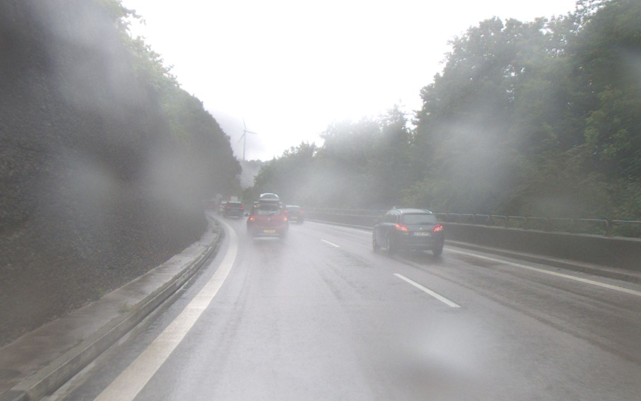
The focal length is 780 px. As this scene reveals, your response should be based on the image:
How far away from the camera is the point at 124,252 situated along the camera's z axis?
45.1 feet

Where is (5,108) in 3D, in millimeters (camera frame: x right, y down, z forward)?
(-3774, -1042, 9423)

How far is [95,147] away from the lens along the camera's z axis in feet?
45.5

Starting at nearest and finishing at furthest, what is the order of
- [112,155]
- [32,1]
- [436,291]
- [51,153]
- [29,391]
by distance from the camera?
[29,391] < [51,153] < [32,1] < [436,291] < [112,155]

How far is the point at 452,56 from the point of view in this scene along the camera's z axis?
6509 centimetres

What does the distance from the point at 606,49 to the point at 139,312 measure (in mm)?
40549

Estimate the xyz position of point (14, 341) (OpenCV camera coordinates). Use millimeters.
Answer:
(-3011, 1319, 7705)

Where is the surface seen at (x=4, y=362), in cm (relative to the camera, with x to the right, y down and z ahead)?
(-281, 138, 697)

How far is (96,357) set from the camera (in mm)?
7710

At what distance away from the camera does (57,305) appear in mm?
9248

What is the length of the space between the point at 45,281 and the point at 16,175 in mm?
1228

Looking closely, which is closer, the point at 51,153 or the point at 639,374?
the point at 639,374

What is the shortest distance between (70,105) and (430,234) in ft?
45.4

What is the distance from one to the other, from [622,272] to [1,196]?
13.7 metres

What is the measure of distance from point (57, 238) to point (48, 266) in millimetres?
769

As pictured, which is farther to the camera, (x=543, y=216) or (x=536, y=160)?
(x=536, y=160)

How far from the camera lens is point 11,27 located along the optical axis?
10656 mm

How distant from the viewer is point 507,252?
83.3 ft

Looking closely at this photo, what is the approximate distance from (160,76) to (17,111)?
1614cm

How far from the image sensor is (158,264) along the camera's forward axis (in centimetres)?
1719

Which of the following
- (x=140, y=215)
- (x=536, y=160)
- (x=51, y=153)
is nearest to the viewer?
(x=51, y=153)

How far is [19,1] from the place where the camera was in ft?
36.8

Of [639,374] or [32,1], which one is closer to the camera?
[639,374]
